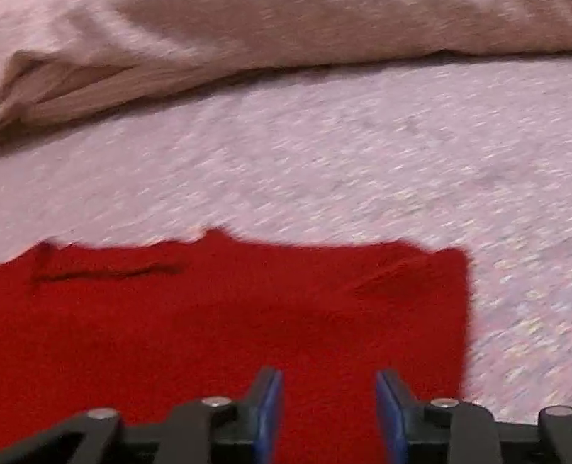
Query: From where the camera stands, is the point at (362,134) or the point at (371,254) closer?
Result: point at (371,254)
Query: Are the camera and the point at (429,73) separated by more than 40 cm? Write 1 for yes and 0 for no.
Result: 1
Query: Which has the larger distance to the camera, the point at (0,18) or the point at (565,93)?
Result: point at (0,18)
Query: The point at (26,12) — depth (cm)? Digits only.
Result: 64.5
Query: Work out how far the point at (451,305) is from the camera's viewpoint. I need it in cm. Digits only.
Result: 22.6
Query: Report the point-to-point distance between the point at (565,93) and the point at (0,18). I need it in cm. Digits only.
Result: 73.1
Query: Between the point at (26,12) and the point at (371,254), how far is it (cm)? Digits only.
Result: 64.5
